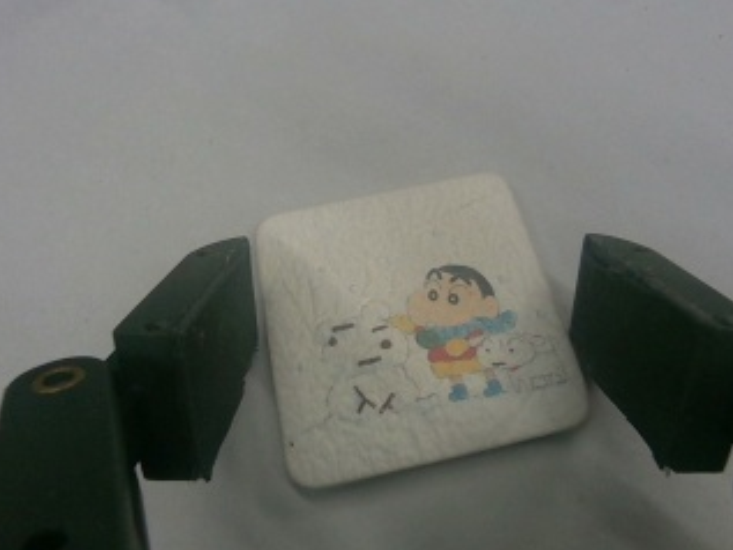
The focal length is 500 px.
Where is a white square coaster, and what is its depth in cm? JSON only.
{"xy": [428, 373], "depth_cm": 9.4}
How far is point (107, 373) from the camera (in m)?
0.063
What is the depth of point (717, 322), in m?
0.062
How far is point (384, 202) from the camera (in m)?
0.109
